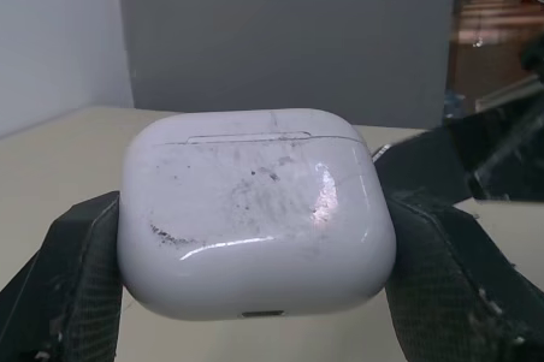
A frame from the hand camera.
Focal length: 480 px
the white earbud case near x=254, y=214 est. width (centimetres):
5
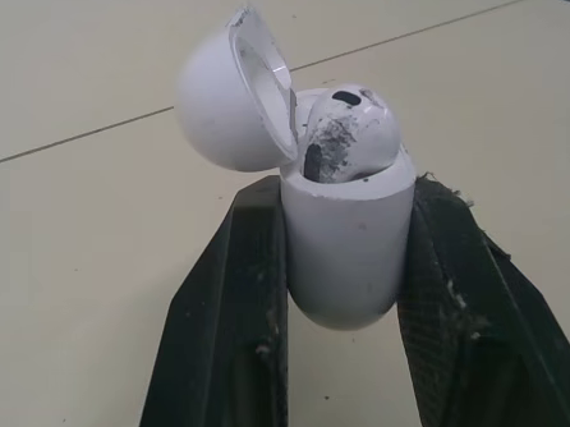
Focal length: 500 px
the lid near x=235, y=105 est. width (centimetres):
2
